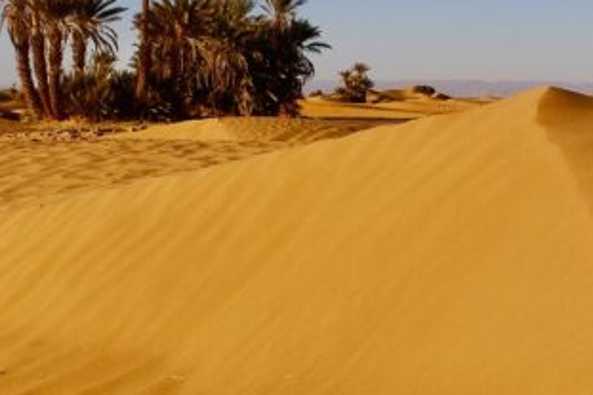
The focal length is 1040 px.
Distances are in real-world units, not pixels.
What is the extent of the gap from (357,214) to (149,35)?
26620 millimetres

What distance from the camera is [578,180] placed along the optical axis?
14.5ft

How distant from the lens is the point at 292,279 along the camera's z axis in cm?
491

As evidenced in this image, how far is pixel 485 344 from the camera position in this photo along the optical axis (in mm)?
3586

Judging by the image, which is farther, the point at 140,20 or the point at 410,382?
the point at 140,20

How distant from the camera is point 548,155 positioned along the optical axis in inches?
189

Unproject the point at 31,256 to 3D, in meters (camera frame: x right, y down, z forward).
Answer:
(-1.70, 0.38, 6.76)

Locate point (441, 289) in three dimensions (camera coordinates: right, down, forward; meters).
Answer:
(0.58, 0.36, 4.11)

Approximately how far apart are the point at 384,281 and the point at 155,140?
1076cm

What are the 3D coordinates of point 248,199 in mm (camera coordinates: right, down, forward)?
(-273, 12, 6040)

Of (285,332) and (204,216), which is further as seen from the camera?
(204,216)

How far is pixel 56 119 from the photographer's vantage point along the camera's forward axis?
2969 centimetres

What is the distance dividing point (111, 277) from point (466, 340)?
9.21ft

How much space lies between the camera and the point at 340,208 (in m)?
5.37

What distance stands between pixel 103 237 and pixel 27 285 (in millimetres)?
542

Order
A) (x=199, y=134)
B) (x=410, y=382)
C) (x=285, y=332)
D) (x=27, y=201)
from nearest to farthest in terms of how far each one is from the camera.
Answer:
(x=410, y=382) < (x=285, y=332) < (x=27, y=201) < (x=199, y=134)

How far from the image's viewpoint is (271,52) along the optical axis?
30433 mm

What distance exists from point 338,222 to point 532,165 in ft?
3.40

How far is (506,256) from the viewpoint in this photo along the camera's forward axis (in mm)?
4086

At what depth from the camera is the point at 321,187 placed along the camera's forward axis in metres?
5.72

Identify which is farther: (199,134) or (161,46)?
(161,46)

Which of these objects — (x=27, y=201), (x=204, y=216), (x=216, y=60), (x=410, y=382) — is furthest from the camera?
(x=216, y=60)

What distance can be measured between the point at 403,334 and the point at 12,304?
10.0ft
